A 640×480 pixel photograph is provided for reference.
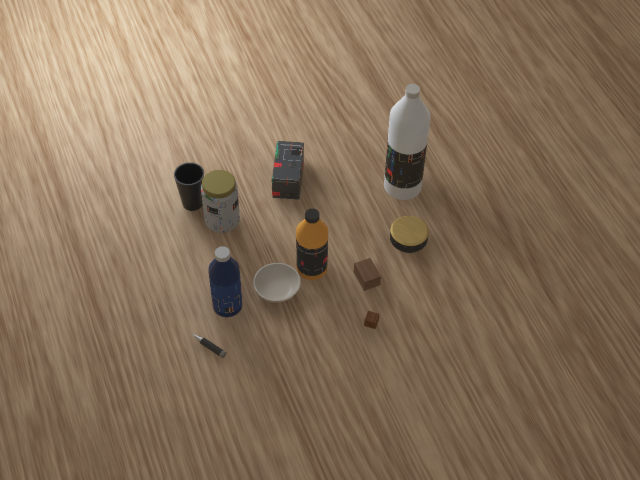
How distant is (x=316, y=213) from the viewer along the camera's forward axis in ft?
7.325

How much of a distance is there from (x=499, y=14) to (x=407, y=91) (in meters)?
0.753

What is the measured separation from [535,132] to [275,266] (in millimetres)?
753

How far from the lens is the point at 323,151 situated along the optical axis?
259.1 centimetres

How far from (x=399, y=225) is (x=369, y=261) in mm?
121

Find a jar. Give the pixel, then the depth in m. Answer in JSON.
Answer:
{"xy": [220, 201], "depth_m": 2.344}

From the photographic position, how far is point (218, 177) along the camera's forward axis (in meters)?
2.360

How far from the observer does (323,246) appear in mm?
2279

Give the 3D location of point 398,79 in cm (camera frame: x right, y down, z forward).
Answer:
(19.9, -40.7, 274.6)

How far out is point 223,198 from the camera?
2.344 meters

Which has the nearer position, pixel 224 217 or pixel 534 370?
pixel 534 370

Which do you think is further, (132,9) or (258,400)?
(132,9)

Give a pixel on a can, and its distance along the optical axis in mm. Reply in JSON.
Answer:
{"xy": [409, 234], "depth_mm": 2393}

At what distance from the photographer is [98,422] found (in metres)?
2.139

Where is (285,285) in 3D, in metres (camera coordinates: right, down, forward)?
(-0.075, 0.098, 2.343)

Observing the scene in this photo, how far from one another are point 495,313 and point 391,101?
66.4cm

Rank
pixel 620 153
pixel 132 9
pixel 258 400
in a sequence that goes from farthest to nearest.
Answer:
pixel 132 9 → pixel 620 153 → pixel 258 400

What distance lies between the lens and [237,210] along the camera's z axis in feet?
7.899

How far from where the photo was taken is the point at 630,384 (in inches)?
86.74
